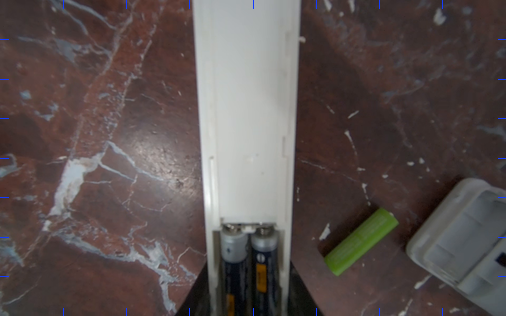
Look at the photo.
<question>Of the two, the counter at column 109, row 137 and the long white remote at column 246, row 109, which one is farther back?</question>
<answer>the counter</answer>
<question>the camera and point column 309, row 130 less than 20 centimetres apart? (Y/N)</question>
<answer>Y</answer>
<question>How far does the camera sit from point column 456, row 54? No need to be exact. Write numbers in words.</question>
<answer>nine centimetres</answer>
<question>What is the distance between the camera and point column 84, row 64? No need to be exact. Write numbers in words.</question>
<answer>eight centimetres</answer>
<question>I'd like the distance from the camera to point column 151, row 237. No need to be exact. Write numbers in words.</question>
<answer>ten centimetres</answer>
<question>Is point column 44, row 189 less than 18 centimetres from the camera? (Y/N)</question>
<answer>Y</answer>
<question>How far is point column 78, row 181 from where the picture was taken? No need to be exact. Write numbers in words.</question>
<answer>nine centimetres</answer>
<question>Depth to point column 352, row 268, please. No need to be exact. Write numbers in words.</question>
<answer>eleven centimetres</answer>
